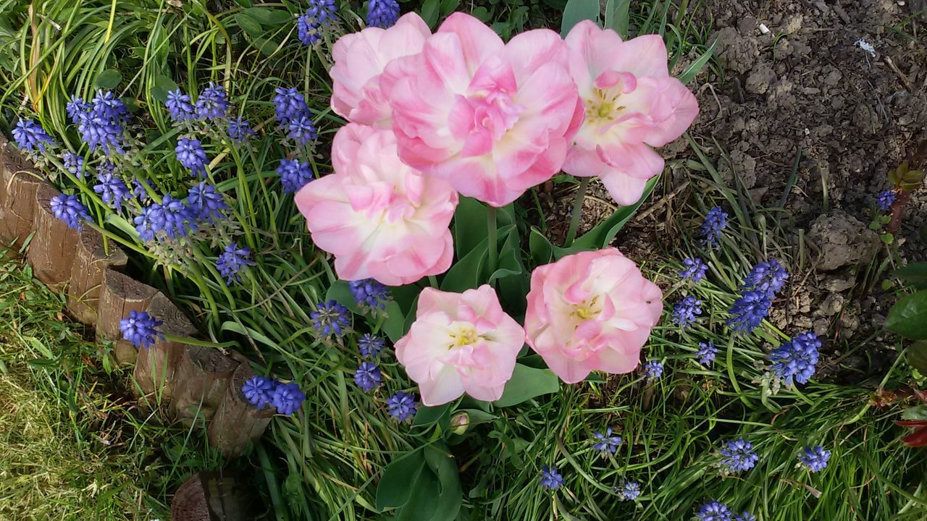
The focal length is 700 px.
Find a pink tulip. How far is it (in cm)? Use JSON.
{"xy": [484, 108], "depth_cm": 36.4}
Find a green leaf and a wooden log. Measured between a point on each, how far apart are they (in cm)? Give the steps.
Green leaf: pixel (607, 226), depth ≈ 57.4 cm
Wooden log: pixel (162, 352), depth ≈ 67.9 cm
Offset across the image ≈ 42.6 cm
Depth offset = 67.9 - 57.4 = 10.5 cm
Total distance = sqrt(offset across the image^2 + depth offset^2) = sqrt(42.6^2 + 10.5^2) = 43.9 cm
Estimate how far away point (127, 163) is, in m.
0.646
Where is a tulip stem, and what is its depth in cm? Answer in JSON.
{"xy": [492, 239], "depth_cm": 49.7}
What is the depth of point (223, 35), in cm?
70.2
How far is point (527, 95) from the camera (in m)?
0.376
